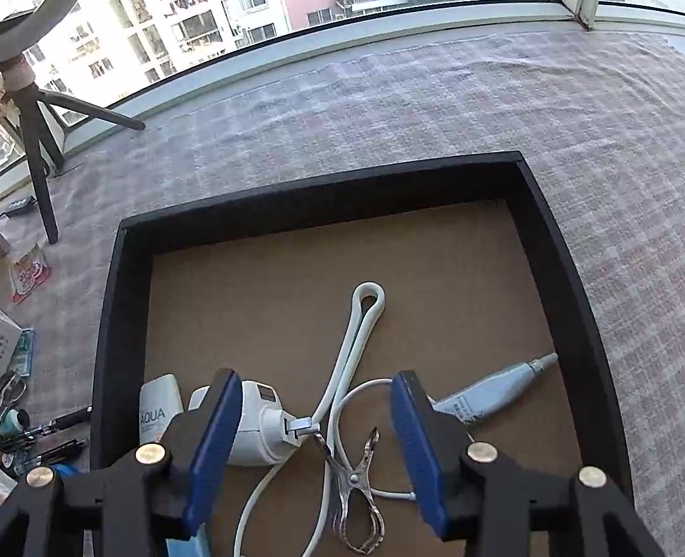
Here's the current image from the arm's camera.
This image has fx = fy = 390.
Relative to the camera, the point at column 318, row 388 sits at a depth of 0.27 meters.
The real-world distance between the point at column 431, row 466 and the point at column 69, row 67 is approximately 0.58 meters.
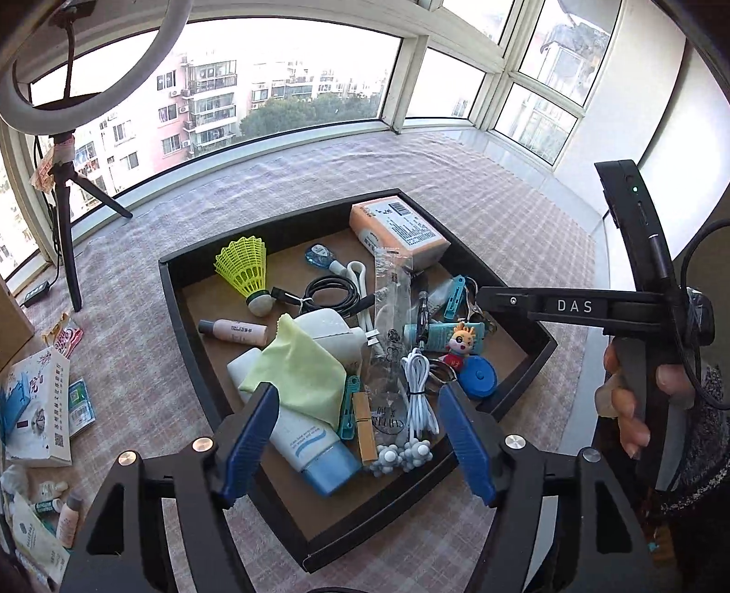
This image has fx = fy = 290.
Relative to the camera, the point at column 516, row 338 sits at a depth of 0.34 meters.
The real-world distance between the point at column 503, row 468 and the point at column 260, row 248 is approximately 0.29 meters.
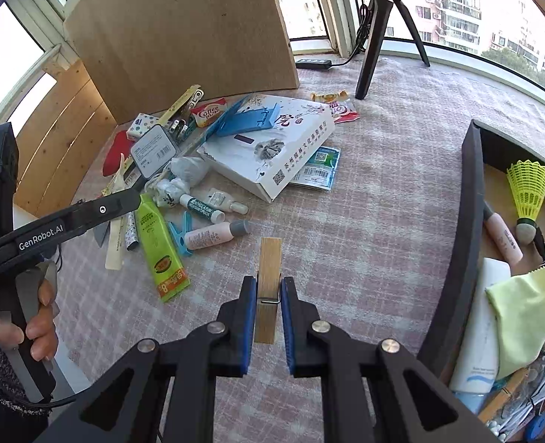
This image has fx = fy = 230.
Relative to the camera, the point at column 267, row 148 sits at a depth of 0.22 meters.
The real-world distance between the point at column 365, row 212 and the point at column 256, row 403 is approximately 0.20 meters.
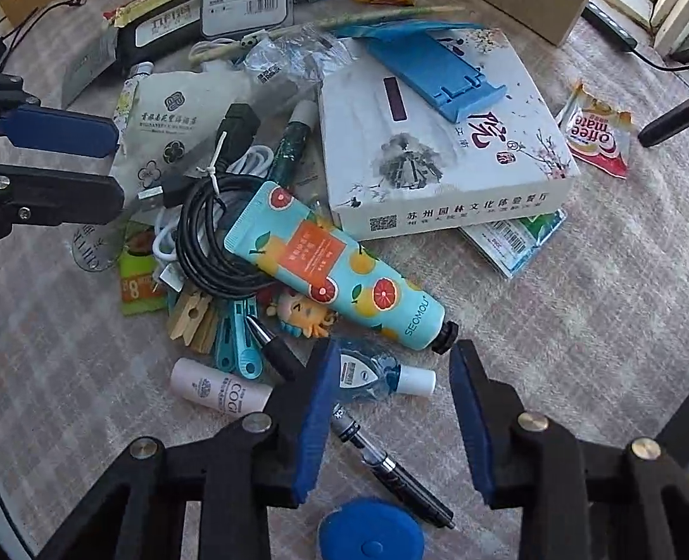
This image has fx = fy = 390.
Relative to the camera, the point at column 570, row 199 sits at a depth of 0.20 meters.
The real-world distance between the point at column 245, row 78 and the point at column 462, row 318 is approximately 0.18 meters.
